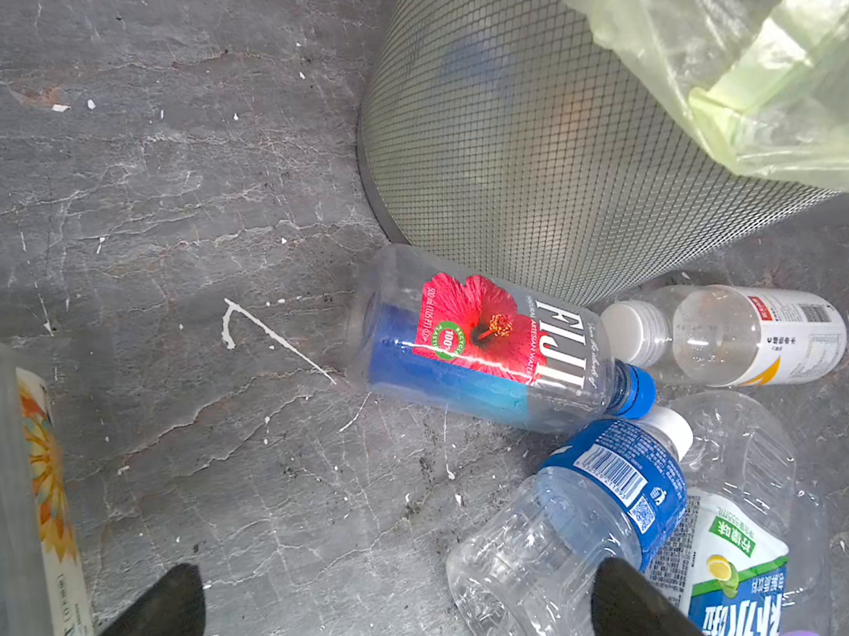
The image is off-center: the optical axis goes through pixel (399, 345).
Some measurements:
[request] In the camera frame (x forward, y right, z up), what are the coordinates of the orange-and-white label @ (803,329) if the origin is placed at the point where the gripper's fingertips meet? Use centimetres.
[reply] (21.2, 26.8, 5.4)
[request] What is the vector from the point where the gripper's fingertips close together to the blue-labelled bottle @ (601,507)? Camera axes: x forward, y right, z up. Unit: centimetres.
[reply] (11.8, 9.3, -2.4)
